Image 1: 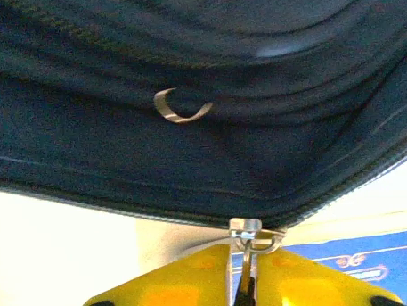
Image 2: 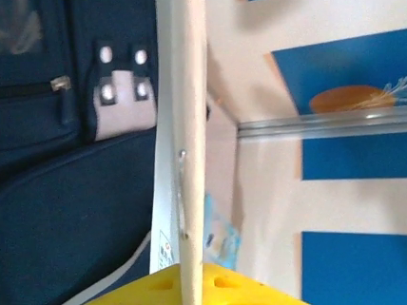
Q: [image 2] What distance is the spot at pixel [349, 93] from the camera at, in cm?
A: 74
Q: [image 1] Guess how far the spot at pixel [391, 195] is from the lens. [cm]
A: 16
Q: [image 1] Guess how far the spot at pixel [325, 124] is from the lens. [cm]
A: 12
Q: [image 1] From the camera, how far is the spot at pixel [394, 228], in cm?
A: 16
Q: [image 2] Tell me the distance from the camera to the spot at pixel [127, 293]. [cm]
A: 8
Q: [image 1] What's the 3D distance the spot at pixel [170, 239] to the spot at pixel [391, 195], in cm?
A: 11
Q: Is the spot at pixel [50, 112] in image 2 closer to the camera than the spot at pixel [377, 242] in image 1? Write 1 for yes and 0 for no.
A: 0
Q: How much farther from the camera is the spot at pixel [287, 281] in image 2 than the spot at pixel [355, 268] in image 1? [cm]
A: 62
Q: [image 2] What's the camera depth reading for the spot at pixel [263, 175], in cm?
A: 87
